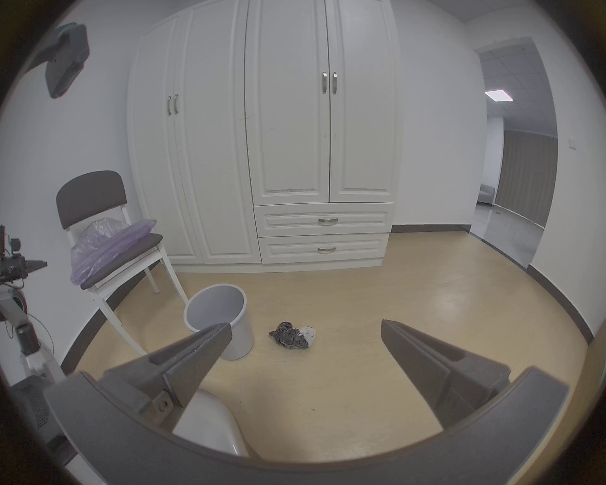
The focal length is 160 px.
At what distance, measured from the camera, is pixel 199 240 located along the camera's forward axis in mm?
913

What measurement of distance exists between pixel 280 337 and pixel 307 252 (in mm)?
518

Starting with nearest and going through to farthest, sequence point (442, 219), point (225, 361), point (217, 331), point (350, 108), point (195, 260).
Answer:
point (217, 331), point (225, 361), point (350, 108), point (195, 260), point (442, 219)

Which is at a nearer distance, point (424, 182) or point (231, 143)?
point (231, 143)

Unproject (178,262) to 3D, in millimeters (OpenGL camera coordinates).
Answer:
(-883, -140, -981)

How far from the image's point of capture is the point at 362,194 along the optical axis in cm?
83.3

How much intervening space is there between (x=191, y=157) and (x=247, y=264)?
0.70m

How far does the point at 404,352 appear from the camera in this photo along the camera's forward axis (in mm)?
63

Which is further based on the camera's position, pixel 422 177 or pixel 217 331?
pixel 422 177

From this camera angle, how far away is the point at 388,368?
0.48 meters

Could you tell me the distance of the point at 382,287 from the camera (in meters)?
0.89

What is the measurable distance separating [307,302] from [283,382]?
1.346ft

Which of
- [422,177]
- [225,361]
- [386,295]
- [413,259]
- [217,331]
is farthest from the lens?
[422,177]

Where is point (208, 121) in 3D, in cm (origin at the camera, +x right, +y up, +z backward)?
(-46.5, 59.4, -61.6)

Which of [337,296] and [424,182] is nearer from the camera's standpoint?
[337,296]

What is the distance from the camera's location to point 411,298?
2.587 ft

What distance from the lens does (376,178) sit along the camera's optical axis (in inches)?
31.23

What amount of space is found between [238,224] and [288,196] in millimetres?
322

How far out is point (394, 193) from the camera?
832 millimetres

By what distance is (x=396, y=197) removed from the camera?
84.2 centimetres

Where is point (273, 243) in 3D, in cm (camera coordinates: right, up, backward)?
(-17.2, -0.3, -94.4)

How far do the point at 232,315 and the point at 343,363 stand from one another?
494 millimetres

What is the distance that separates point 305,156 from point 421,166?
4.195ft
